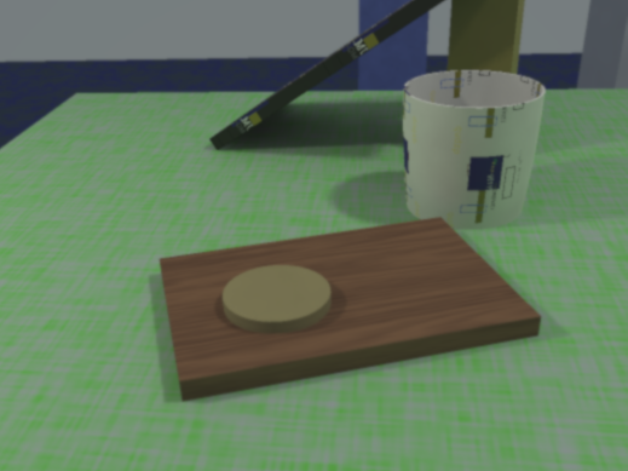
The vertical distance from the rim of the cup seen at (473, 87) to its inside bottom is 2.6 in.
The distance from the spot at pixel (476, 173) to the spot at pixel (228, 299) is 6.2 in.
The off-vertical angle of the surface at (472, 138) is 1 deg.
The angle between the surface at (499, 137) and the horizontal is 89 deg.
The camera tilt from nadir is 63 deg.
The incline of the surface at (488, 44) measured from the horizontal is 90 deg.
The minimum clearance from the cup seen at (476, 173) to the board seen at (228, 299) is 0.3 in.
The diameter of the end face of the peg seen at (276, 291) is 1.9 in.
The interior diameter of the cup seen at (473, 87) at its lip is 2.9 in.
